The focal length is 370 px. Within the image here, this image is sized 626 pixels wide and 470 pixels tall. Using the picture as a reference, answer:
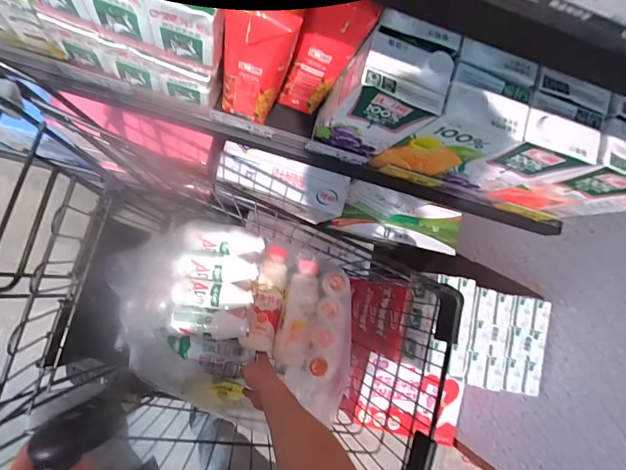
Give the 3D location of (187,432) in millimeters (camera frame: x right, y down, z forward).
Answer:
(-204, 319, 582)

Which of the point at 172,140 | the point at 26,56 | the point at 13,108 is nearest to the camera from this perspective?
the point at 13,108

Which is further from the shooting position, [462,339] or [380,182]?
[462,339]

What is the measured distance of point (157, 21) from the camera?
33.3 cm

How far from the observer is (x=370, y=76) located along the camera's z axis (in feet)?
1.20

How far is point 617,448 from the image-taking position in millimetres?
651

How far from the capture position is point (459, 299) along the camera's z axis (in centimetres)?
60.2

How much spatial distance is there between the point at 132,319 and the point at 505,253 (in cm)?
88.7

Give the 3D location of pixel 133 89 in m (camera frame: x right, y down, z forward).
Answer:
(-0.238, -0.192, 0.470)

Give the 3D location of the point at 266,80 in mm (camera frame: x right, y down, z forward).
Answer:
(-53, -169, 404)

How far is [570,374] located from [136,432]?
0.79 metres

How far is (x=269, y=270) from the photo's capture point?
0.71 meters

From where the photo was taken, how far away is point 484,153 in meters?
0.46

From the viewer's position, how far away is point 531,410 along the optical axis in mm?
815

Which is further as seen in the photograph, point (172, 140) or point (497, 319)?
point (497, 319)

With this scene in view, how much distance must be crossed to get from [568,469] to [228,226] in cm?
75.4

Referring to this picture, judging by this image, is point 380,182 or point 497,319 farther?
point 497,319

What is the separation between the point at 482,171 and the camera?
51.2 cm

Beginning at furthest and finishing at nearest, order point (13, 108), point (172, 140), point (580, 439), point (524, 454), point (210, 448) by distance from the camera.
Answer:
point (524, 454)
point (580, 439)
point (172, 140)
point (210, 448)
point (13, 108)

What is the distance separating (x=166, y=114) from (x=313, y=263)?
359 millimetres

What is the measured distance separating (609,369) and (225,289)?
0.69m

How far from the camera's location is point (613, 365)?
706 mm

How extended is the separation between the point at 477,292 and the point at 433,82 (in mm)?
522
